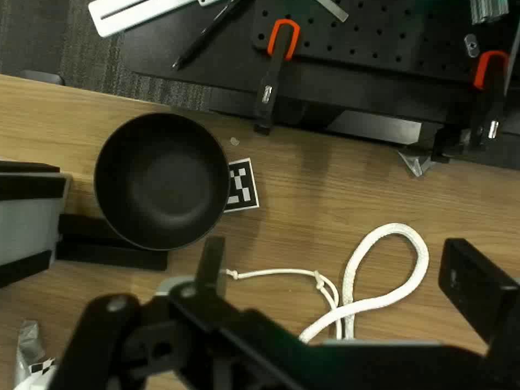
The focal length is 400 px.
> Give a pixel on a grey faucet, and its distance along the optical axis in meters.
No grey faucet visible.
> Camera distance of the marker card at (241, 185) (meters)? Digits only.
0.549
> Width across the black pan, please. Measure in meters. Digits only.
0.172
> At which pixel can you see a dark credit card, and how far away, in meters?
Not in the image.
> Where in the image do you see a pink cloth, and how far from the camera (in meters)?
Not in view.
